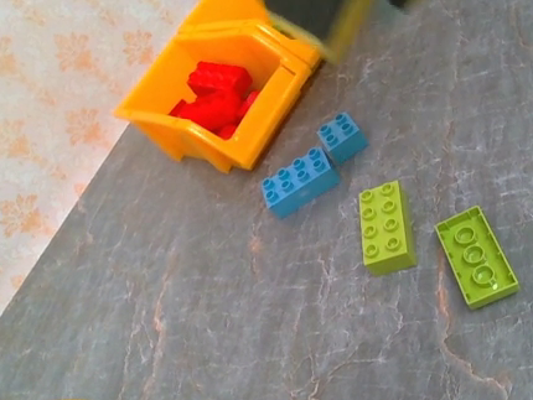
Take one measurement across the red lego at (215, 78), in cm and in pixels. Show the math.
Actual size: about 7.0 cm
Edge pixels: (188, 78), (252, 80)
Size in the image = sqrt((252 - 188)^2 + (80 - 78)^2) = 64 px
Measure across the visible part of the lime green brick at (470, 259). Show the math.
Actual size: about 3.2 cm
Edge pixels: (452, 268), (500, 247)
Size in the image = sqrt((500 - 452)^2 + (268 - 247)^2) = 52 px
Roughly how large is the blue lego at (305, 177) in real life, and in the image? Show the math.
Actual size: about 6.2 cm
Edge pixels: (266, 203), (329, 163)
Size in the image = sqrt((329 - 266)^2 + (203 - 163)^2) = 75 px
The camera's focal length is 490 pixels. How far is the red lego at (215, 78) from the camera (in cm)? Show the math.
Distance from the camera = focal length * actual size / size in the image = 490 * 7.0 / 64 = 53.6 cm
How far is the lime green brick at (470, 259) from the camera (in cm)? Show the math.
Distance from the camera = focal length * actual size / size in the image = 490 * 3.2 / 52 = 30.2 cm
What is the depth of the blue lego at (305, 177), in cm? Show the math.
Distance from the camera = focal length * actual size / size in the image = 490 * 6.2 / 75 = 40.5 cm
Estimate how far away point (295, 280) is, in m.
0.381
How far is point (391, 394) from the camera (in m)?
0.298
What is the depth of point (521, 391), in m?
0.264
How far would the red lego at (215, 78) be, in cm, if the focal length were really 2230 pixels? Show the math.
Distance from the camera = focal length * actual size / size in the image = 2230 * 7.0 / 64 = 243.9 cm
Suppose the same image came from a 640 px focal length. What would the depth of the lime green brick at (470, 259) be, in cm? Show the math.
Distance from the camera = focal length * actual size / size in the image = 640 * 3.2 / 52 = 39.4 cm
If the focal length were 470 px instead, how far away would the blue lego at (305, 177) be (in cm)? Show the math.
Distance from the camera = focal length * actual size / size in the image = 470 * 6.2 / 75 = 38.9 cm
